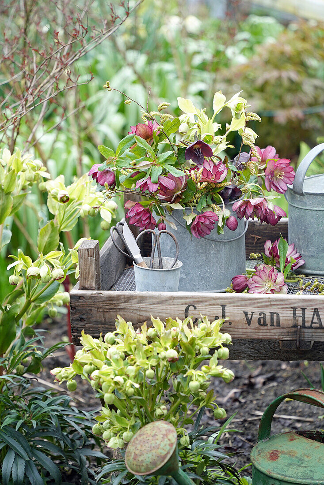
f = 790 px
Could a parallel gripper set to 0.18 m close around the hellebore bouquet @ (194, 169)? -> no
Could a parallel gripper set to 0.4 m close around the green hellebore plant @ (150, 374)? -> yes
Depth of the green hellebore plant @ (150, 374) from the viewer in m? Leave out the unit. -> 1.14
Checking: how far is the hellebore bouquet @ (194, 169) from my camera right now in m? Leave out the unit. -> 1.31
